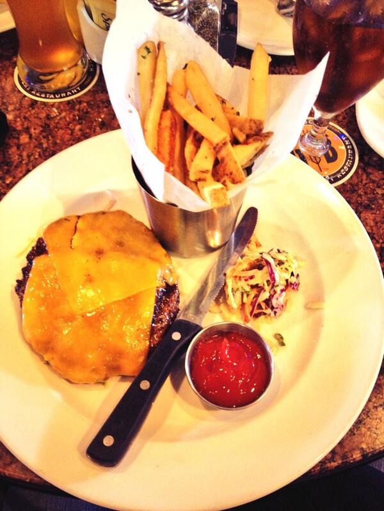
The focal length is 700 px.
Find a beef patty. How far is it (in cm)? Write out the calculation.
Pixel: (160, 300)
Edge pixels: (25, 266), (176, 315)
Size in pixels = √((176 - 25)² + (315 - 266)²) = 159 px
True size ≈ 11.6 cm
Depth = focal length · true size / size in pixels = 700 · 11.6 / 159 = 51.1 cm
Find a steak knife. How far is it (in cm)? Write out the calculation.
Pixel: (165, 355)
Edge pixels: (98, 462), (255, 209)
Size in pixels = √((255 - 98)² + (462 - 209)²) = 298 px
True size ≈ 20.7 cm
Depth = focal length · true size / size in pixels = 700 · 20.7 / 298 = 48.6 cm
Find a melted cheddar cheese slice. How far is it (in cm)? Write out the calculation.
Pixel: (93, 296)
Edge pixels: (75, 382), (111, 213)
Size in pixels = √((111 - 75)² + (382 - 213)²) = 173 px
True size ≈ 12.4 cm
Depth = focal length · true size / size in pixels = 700 · 12.4 / 173 = 50.2 cm
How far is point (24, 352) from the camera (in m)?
0.507
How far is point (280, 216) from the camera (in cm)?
58.5
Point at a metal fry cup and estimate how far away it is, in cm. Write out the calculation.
Pixel: (189, 223)
Edge pixels: (147, 211), (230, 234)
Size in pixels = √((230 - 147)² + (234 - 211)²) = 86 px
True size ≈ 6.6 cm
Depth = focal length · true size / size in pixels = 700 · 6.6 / 86 = 53.7 cm
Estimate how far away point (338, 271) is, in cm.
54.4
